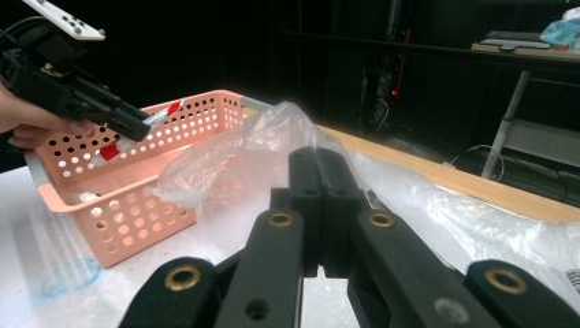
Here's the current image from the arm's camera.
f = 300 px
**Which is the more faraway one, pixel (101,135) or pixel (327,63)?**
pixel (327,63)

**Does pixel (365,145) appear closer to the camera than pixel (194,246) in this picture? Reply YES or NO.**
NO

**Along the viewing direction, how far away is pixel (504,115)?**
137.4 centimetres

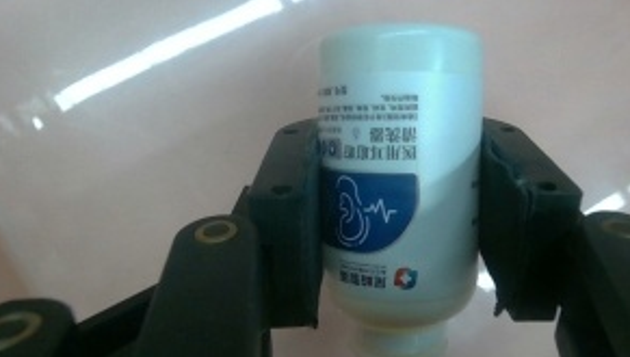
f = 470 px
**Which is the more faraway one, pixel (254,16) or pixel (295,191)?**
pixel (254,16)

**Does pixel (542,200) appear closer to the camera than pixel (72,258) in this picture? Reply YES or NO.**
YES

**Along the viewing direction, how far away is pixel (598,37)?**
12.8 centimetres

